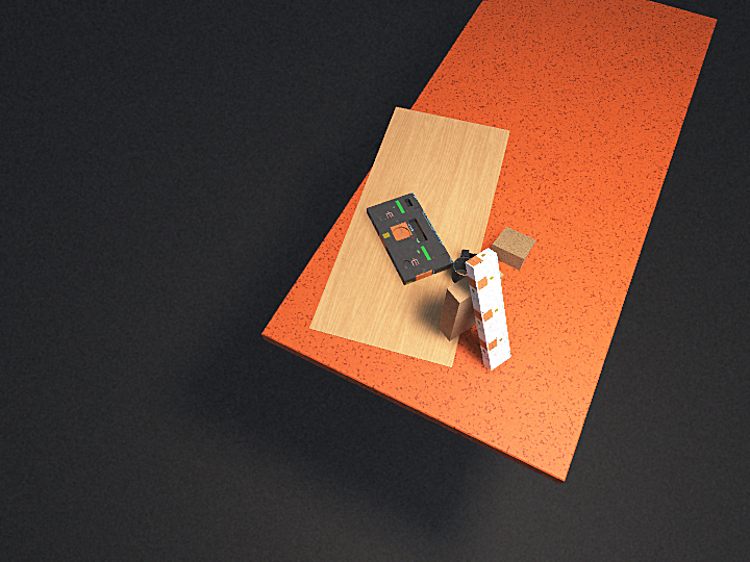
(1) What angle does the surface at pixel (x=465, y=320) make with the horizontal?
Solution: 90 degrees.
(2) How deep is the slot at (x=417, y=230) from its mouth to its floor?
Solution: 0.012 m.
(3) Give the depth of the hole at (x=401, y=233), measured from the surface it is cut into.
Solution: 0.005 m.
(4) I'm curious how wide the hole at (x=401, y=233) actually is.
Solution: 0.035 m.
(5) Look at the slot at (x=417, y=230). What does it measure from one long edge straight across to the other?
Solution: 0.016 m.
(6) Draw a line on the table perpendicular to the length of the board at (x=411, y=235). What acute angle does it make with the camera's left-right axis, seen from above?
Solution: 22 degrees.
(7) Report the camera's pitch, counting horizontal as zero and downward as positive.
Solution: 60 degrees.
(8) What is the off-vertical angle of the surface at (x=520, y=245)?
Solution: 63 degrees.
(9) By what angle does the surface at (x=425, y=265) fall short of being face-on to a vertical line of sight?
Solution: 1 degree.
